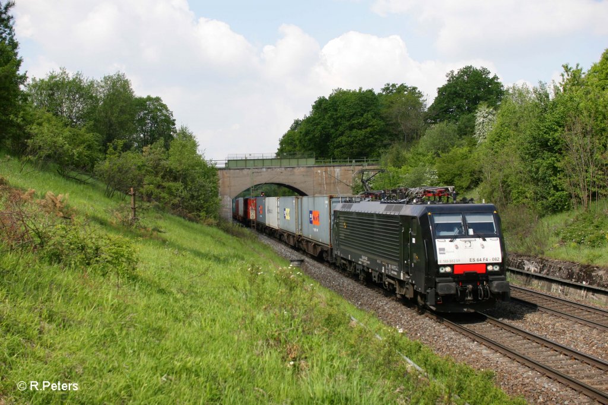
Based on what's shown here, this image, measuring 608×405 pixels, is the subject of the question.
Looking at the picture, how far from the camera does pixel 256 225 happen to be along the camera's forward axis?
1829 inches

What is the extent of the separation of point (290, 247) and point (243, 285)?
21307mm

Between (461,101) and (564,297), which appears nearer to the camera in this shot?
(564,297)

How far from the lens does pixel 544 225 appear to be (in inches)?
904

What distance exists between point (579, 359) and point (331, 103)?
69953mm

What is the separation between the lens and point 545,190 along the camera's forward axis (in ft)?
81.5

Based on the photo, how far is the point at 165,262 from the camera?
11391mm

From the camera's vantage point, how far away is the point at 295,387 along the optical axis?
5.55 metres

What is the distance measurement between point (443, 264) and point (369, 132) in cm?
6278

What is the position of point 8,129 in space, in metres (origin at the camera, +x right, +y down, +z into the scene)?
(-13.26, -3.29, 22.05)

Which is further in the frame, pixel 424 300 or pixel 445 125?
pixel 445 125

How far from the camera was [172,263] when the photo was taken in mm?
11438

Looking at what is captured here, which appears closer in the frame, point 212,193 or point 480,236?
point 480,236

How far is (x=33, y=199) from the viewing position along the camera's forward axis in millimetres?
12469

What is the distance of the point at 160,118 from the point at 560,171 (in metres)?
63.7

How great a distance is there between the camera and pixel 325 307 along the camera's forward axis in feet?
30.9

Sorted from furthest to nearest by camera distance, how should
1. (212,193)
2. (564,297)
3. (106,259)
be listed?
1. (212,193)
2. (564,297)
3. (106,259)

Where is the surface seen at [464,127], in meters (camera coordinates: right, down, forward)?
(21.05, -9.84, 64.38)

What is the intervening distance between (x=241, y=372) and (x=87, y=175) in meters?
27.1

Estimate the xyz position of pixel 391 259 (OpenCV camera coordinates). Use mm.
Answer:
(2584, 1690, 14492)

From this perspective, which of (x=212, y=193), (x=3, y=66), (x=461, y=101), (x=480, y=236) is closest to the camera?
(x=480, y=236)

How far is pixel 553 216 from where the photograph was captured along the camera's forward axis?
24.0 m

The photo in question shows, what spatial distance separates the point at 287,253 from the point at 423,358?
21.1m
